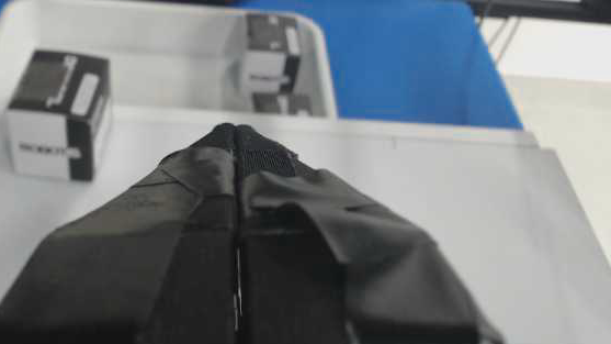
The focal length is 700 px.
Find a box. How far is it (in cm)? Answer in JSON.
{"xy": [58, 114], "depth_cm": 40.0}
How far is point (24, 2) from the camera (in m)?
0.62
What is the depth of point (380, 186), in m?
0.46
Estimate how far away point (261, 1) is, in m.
0.73
